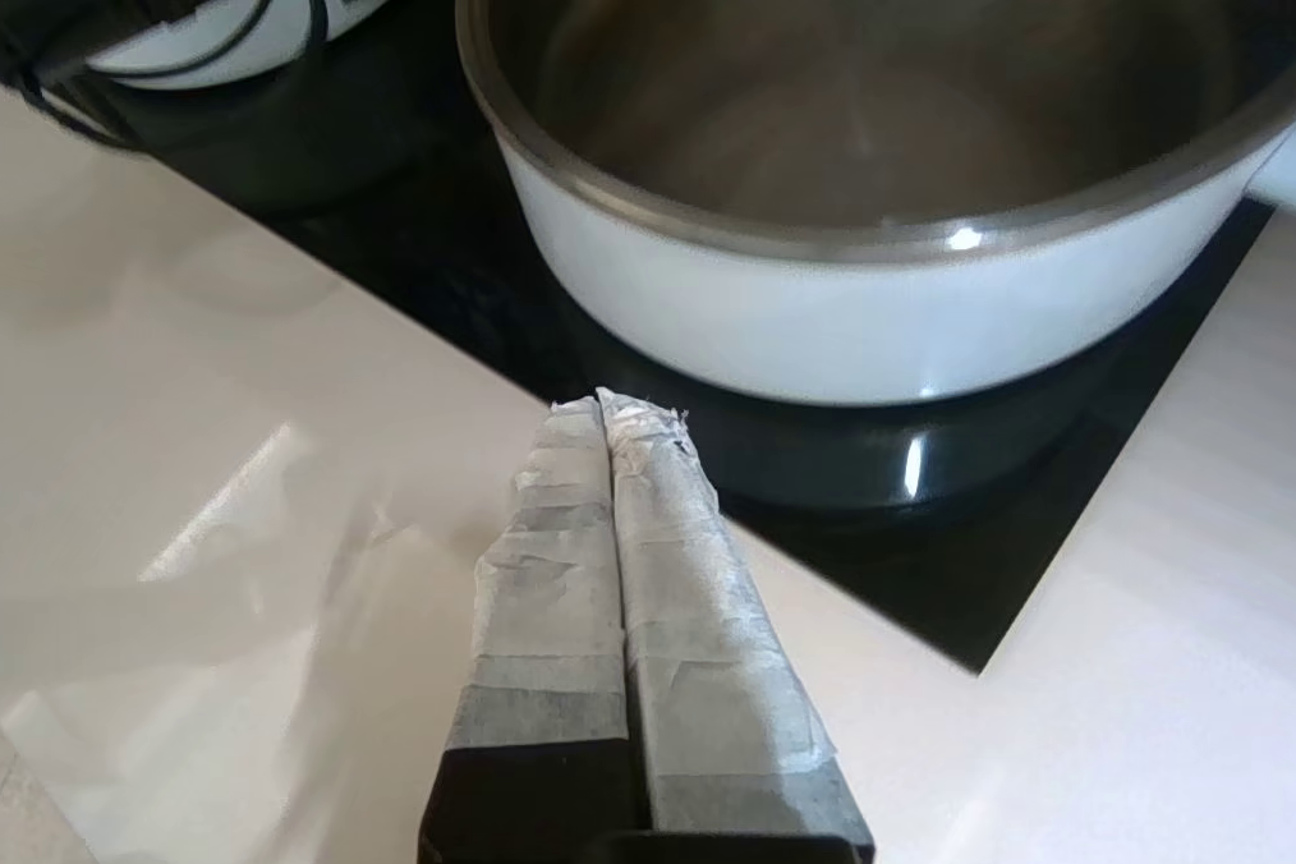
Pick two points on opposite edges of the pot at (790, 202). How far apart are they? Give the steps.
Actual span ≈ 24.6 cm
Edge pixels: (520, 202), (1236, 202)
Apparent span = 1236 - 520 = 716 px
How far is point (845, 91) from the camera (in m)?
0.41
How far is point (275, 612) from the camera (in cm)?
37.1
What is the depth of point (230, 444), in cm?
41.6
